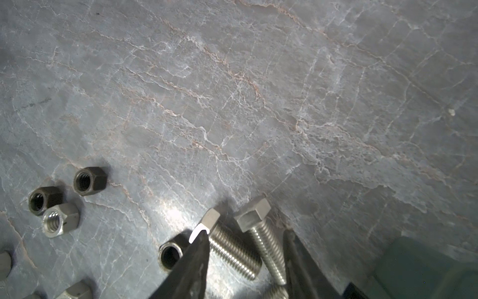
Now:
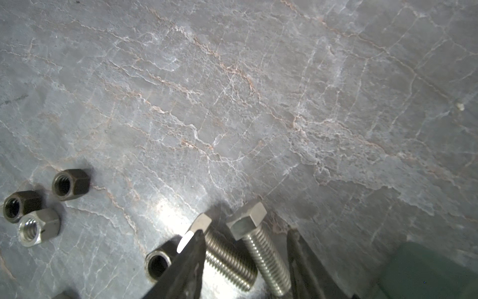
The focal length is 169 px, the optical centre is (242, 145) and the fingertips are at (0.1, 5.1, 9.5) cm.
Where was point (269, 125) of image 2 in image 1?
[273, 128]
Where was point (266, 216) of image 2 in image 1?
[270, 212]
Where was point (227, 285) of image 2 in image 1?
[233, 275]
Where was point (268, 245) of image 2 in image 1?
[272, 238]
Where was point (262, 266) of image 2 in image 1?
[266, 257]
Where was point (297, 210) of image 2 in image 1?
[299, 207]
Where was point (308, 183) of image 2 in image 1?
[309, 182]
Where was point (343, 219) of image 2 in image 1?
[342, 215]
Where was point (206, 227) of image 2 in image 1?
[215, 221]
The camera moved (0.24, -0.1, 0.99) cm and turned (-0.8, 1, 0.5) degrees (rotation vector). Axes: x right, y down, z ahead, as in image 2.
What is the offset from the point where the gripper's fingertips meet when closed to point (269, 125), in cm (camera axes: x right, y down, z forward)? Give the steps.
In image 1: (273, 128)
Lens distortion: small
Without the rotation = (273, 128) rotated by (0.8, -1, -0.5) degrees = (270, 125)
Disparity in x = 270 - 269 = 1 px, too small to triangulate
Depth by eye ≈ 11.8 cm
Right of the camera = (x - centre x) × depth / focal length = (269 - 242) × 11.8 / 169 = 1.9 cm
Down from the camera = (y - centre y) × depth / focal length = (125 - 145) × 11.8 / 169 = -1.4 cm
From the fingertips = (right, down, depth) - fingertips = (1.9, -1.4, 11.8) - (0.1, 5.1, 9.5) = (1.8, -6.5, 2.3) cm
Between the fingers? no
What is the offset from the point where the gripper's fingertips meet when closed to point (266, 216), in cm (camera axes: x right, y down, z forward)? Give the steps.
In image 1: (270, 212)
Lens distortion: small
Without the rotation = (270, 212) rotated by (0.8, -1, -0.5) degrees = (267, 209)
Disparity in y = 209 - 216 = -7 px, too small to triangulate
Depth by eye ≈ 11.2 cm
Right of the camera ≈ 1.6 cm
Down from the camera ≈ 4.4 cm
From the fingertips = (right, down, depth) - fingertips = (1.6, 4.4, 11.2) - (0.1, 5.1, 9.5) = (1.5, -0.7, 1.7) cm
Between the fingers? no
